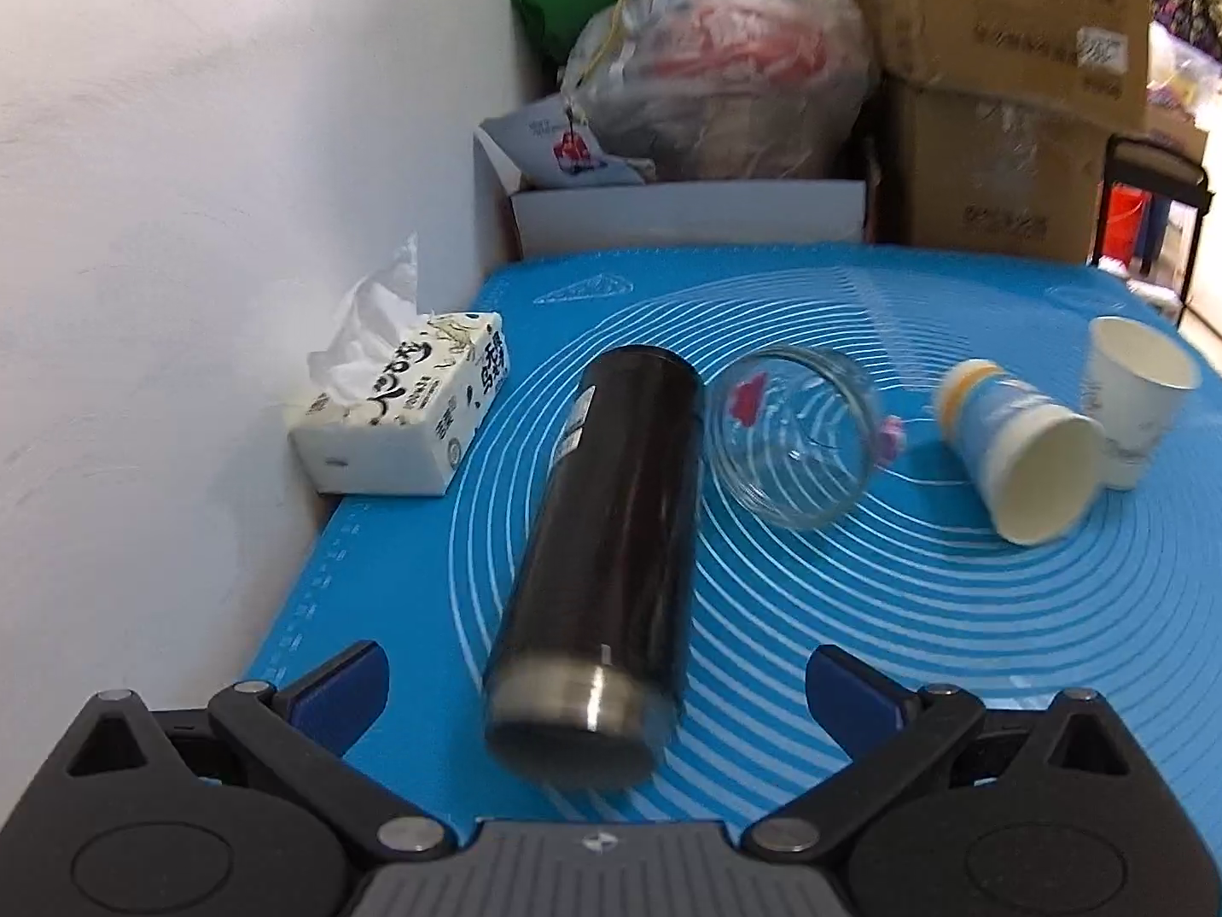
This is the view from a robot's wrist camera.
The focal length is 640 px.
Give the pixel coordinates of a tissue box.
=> (405, 409)
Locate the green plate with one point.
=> not visible
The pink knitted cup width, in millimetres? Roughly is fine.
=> pink knitted cup not visible
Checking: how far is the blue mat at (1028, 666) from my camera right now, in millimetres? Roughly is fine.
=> 207
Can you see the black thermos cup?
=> yes
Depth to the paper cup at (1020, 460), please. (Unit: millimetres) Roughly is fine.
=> 229
